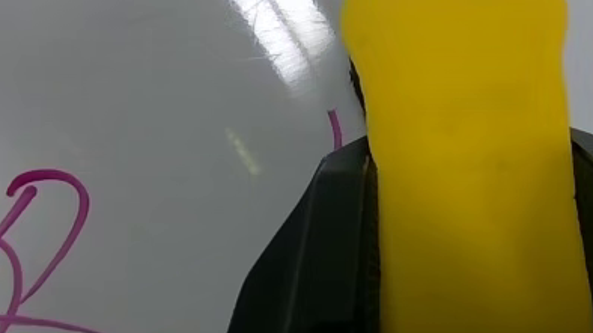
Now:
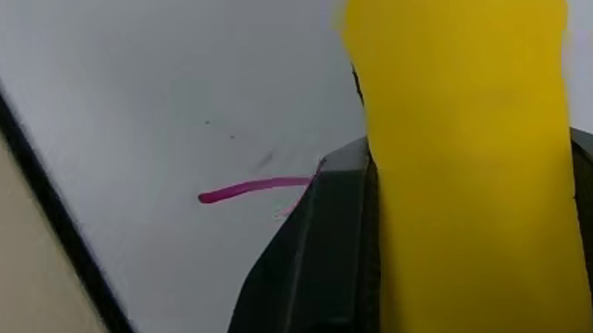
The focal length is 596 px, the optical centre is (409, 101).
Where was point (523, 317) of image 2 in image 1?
moved
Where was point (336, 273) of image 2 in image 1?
on the gripper
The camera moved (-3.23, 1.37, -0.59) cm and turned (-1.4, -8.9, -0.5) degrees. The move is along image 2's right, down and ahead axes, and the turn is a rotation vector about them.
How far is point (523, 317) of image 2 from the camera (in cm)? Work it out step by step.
Match in image 1: it moved, so can't triangulate
Depth ≈ 7.8 cm
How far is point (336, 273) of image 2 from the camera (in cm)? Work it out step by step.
Match in image 1: it moves with the camera, so can't triangulate
Depth ≈ 6.5 cm
